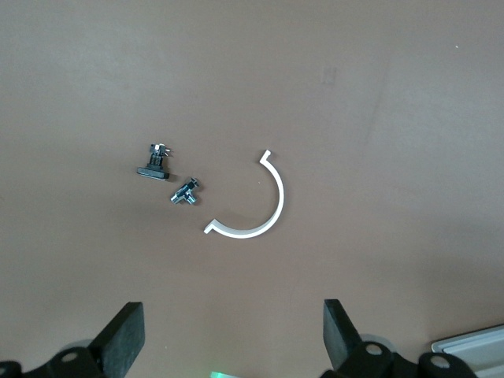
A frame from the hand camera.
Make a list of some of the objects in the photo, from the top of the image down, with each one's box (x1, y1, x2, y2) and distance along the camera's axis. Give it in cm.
- white curved plastic piece: [204, 150, 284, 239]; 57.9 cm
- small metal pipe fitting: [171, 178, 199, 205]; 56.9 cm
- white plastic tray: [432, 324, 504, 378]; 57.3 cm

